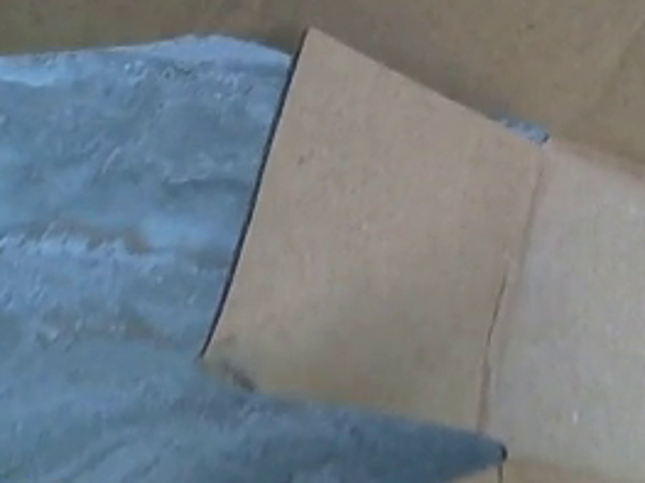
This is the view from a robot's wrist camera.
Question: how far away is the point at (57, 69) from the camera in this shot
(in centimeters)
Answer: Depth: 22.4 cm.

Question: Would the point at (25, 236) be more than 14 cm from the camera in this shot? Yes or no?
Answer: Yes.

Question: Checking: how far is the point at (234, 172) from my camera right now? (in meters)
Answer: Roughly 0.220 m from the viewpoint.

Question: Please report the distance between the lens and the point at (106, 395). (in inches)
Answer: Estimated at 7.7 in.

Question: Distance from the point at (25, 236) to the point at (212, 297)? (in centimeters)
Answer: I get 4.0 cm.

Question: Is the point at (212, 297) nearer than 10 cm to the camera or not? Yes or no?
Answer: No.

